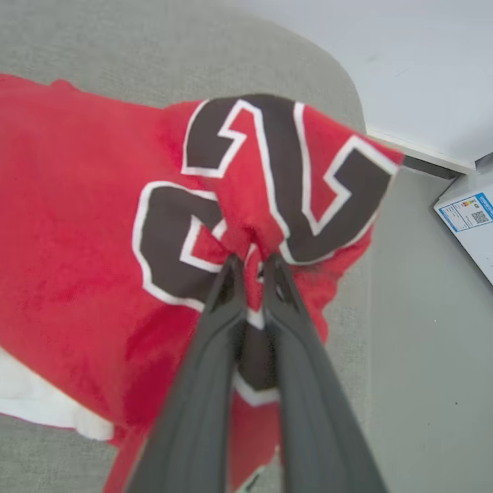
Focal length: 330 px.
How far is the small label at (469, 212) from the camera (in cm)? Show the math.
True size ≈ 10.6 cm
Opposite edges: (446, 221), (491, 205)
Size in the image = √((491 - 446)² + (221 - 205)²) = 48 px
Depth = focal length × true size / size in the image = 330 × 10.6 / 48 = 72.9 cm
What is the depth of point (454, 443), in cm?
65.8
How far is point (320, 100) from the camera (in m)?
0.297
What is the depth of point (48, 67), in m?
0.206
